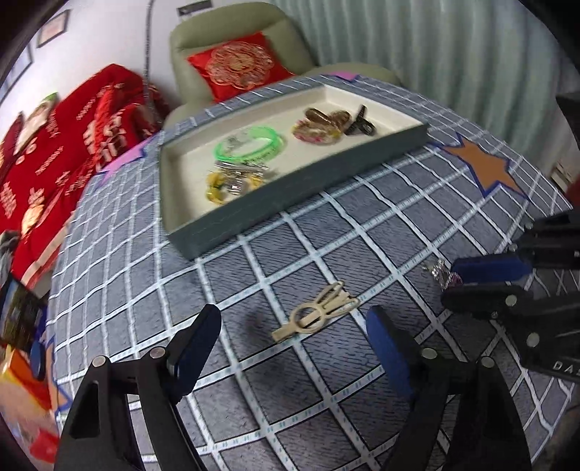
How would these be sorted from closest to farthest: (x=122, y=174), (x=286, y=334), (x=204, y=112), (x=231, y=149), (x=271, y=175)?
(x=286, y=334), (x=271, y=175), (x=231, y=149), (x=122, y=174), (x=204, y=112)

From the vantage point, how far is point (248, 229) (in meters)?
0.179

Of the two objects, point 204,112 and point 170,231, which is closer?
point 170,231

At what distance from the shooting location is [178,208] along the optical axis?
0.655ft

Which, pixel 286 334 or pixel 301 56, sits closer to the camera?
pixel 286 334

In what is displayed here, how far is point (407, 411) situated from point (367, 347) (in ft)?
0.159

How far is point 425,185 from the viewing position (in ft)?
0.593

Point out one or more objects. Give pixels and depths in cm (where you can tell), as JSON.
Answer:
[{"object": "beige hair clip", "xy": [316, 312], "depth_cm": 13.0}, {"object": "sparkly brooch", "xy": [440, 272], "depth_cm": 13.0}, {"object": "tray", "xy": [301, 196], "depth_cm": 18.2}, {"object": "checked tabletop", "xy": [363, 225], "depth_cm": 16.4}, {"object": "green bangle", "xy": [249, 147]}]

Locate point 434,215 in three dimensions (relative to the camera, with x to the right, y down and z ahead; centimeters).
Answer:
(11.9, -2.7, 16.0)

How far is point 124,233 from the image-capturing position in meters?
0.209

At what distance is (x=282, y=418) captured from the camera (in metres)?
0.098

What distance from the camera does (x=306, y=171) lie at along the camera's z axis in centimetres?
16.4

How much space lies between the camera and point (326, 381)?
0.353 feet

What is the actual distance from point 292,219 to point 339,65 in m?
1.083

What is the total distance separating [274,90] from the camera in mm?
421

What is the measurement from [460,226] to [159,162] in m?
0.320

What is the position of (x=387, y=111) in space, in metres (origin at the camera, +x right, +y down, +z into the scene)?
(0.128, -0.184, 0.240)

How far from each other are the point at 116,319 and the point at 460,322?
268 millimetres
